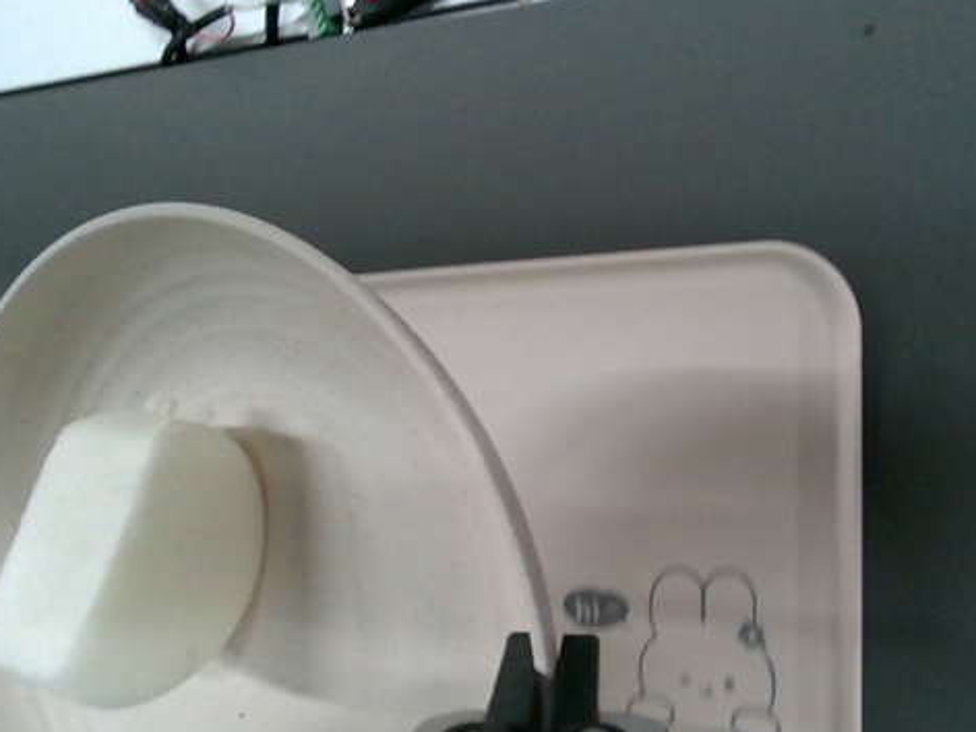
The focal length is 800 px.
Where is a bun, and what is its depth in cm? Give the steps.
Position in the image: (118, 563)
Opposite edges: (76, 702), (191, 423)
Size in pixels = sqrt((191 - 76)^2 + (702 - 423)^2) = 302 px
True size: about 6.5 cm
Depth = focal length * true size / size in pixels = 800 * 6.5 / 302 = 17.2 cm
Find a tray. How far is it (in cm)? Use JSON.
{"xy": [708, 387], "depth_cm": 31.2}
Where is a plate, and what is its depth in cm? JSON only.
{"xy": [232, 325], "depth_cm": 19.0}
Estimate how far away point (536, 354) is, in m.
0.339
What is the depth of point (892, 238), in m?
0.293
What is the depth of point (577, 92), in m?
0.341
